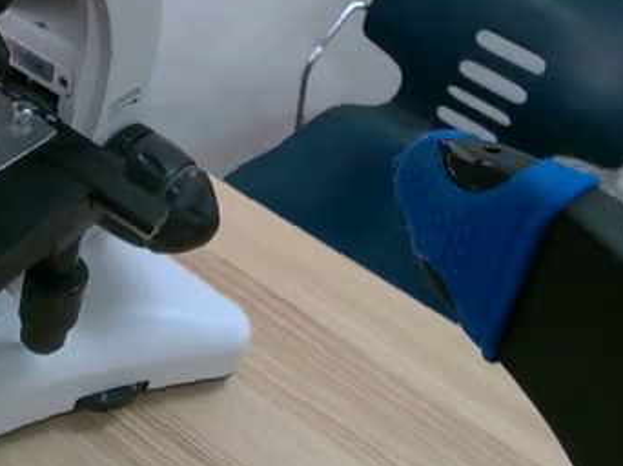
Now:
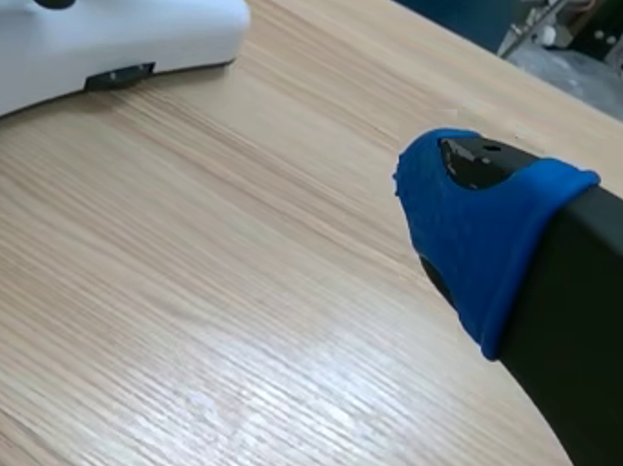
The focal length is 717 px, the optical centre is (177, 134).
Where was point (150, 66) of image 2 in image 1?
[143, 384]
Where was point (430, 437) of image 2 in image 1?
out of view
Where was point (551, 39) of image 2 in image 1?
hidden
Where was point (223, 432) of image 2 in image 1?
out of view
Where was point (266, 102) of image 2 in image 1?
[264, 420]
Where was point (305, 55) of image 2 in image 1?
[309, 360]
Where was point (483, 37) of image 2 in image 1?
hidden
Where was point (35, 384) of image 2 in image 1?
out of view
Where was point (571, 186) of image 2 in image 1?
on the gripper
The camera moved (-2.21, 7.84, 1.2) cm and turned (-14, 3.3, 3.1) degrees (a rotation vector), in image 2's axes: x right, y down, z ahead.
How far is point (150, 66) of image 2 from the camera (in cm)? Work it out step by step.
Same point in image 1: (143, 384)
Lens distortion: small
Corrected for the turn = (143, 384) rotated by (14, -3.3, -3.1) degrees = (112, 203)
Parallax in y = 203 - 66 = 137 px
Pixels from centre = 203 - 134 = 69 px
Depth = (focal length · move down - pixels from centre · move ahead) / parallax = (717 · 7.84 - 69 · 1.2) / 137 = (5621.28 - 82.8) / 137 = 5538.48 / 137 = 40.4 cm
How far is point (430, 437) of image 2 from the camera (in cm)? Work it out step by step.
Same point in image 1: out of view, so can't triangulate
Estimated depth ≈ 32.2 cm
